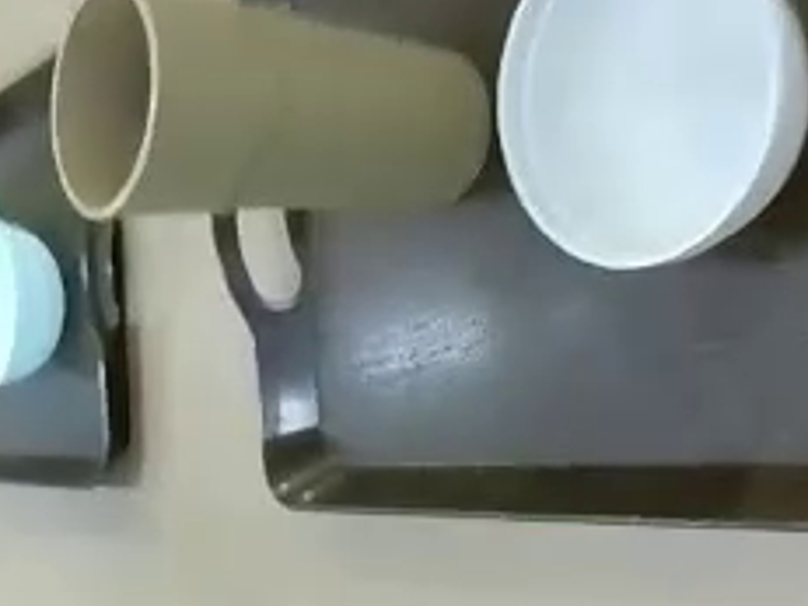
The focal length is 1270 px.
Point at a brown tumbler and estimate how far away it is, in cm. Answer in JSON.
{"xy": [271, 103], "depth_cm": 44.3}
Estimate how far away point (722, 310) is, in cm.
41.2
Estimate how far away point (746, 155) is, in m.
0.39
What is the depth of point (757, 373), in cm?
40.2
